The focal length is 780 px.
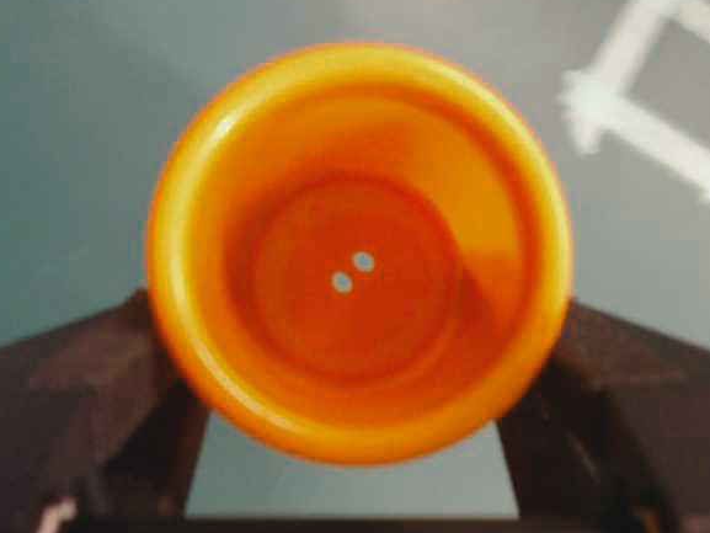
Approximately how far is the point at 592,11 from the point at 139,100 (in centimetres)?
14.8

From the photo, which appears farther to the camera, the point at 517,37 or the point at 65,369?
the point at 517,37

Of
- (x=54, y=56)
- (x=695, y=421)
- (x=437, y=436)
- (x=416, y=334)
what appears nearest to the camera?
(x=695, y=421)

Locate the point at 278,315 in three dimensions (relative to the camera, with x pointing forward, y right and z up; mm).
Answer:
(154, -15, -10)

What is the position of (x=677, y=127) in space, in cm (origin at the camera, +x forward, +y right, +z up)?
(25.8, 10.5, 4.6)

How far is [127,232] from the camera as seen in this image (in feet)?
0.734

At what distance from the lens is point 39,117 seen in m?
0.223

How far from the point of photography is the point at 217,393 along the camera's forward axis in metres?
0.103

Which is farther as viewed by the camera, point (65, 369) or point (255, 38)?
point (255, 38)

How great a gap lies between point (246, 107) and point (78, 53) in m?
0.142

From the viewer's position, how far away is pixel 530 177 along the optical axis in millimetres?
112

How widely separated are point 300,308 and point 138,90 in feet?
0.359

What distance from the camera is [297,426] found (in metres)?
0.103

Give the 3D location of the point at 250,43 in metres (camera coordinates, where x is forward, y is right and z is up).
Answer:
(0.236, -0.032, 0.068)

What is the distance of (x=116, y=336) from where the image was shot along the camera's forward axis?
103 mm

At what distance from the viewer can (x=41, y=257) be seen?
21.9 centimetres

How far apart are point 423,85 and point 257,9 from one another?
144 millimetres

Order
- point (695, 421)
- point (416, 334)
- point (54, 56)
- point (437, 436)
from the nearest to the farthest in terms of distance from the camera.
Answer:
point (695, 421) → point (437, 436) → point (416, 334) → point (54, 56)

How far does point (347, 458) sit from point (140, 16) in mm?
174

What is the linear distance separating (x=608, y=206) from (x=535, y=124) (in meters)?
0.035

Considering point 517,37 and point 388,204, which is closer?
point 388,204

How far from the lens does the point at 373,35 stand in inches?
9.57

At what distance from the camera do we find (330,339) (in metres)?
0.154
